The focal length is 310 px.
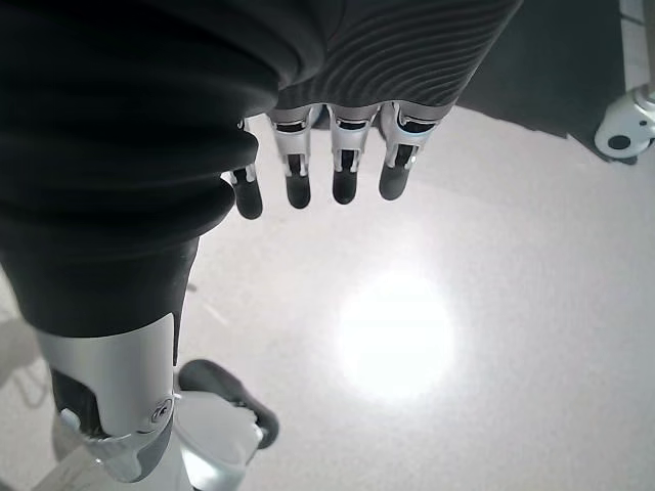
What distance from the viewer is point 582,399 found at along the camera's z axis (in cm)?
55.4

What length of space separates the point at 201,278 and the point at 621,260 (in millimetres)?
830

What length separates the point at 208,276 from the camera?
558mm

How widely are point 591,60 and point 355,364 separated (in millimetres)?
938

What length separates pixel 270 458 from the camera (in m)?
0.50

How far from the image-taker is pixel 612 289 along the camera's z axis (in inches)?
24.27

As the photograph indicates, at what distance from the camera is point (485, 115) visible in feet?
2.28

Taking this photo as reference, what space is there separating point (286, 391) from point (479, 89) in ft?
2.48

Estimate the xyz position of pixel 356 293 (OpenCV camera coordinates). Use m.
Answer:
(0.061, 0.081, 0.571)

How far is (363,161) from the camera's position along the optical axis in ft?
2.10

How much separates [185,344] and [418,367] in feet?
1.31

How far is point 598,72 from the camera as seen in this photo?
30.11 inches

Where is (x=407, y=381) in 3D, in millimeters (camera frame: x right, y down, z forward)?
(145, 226, 539)

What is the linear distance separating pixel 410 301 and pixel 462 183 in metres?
0.27

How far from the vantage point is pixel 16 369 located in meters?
0.50

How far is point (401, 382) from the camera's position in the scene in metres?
0.54

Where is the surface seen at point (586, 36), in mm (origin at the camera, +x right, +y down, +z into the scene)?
(679, -549, 793)

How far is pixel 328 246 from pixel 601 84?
2.619 feet
